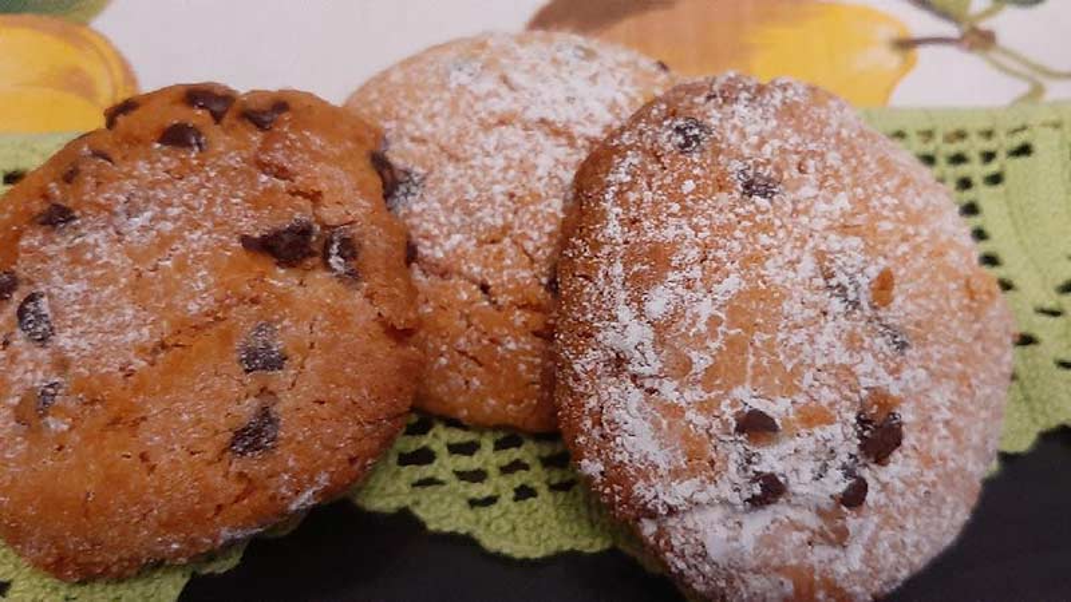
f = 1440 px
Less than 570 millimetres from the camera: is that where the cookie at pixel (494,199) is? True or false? true
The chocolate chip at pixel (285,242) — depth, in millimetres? About 230 millimetres.
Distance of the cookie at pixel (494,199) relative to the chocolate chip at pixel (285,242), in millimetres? Roughly 37 millimetres in a straight line.
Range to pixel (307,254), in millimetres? Its depth is about 231 millimetres.
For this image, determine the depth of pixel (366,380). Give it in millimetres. That's 231 millimetres.
